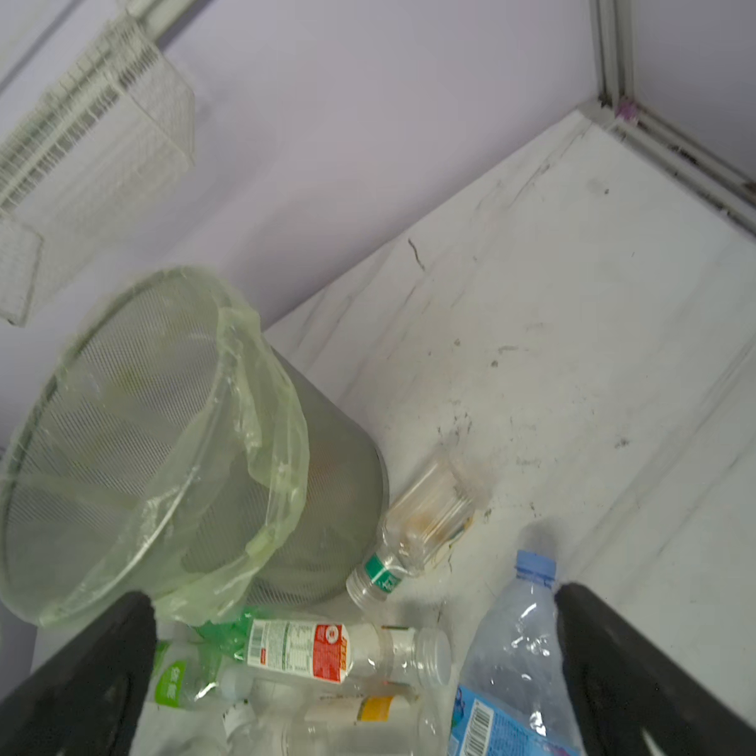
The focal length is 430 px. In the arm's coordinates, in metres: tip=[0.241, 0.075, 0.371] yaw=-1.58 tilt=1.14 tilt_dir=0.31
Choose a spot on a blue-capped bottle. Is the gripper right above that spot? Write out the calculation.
Blue-capped bottle: at (515, 715)
Going straight down, the gripper lands at: (587, 643)
Gap right in the picture: about -0.053 m
Gap up in the picture: about -0.041 m
Picture right, in the arm's axes = (cos(yaw), sin(yaw)) = (cos(-1.58), sin(-1.58)) = (-0.009, -1.000)
Picture up, in the arm's axes = (-sin(yaw), cos(yaw)) = (1.000, -0.009)
Move = gap right * picture right + gap up * picture up = -0.053 * (-0.009, -1.000) + (-0.041) * (1.000, -0.009) = (-0.041, 0.053) m
Goal = tip + move = (0.241, 0.075) + (-0.041, 0.053) = (0.200, 0.128) m
Length of the move = sqrt((-0.041)^2 + 0.053^2) = 0.067 m
Lined up (within 0.02 m)? 0.067 >= 0.02, so no
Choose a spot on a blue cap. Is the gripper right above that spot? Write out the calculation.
Blue cap: at (535, 568)
Going straight down, the gripper lands at: (587, 643)
Gap right in the picture: about -0.018 m
Gap up in the picture: about 0.049 m
Picture right, in the arm's axes = (cos(yaw), sin(yaw)) = (cos(-1.58), sin(-1.58)) = (-0.009, -1.000)
Picture up, in the arm's axes = (-sin(yaw), cos(yaw)) = (1.000, -0.009)
Move = gap right * picture right + gap up * picture up = -0.018 * (-0.009, -1.000) + 0.049 * (1.000, -0.009) = (0.049, 0.018) m
Goal = tip + move = (0.241, 0.075) + (0.049, 0.018) = (0.290, 0.093) m
Length of the move = sqrt(0.049^2 + 0.018^2) = 0.052 m
Lined up (within 0.02 m)? 0.052 >= 0.02, so no
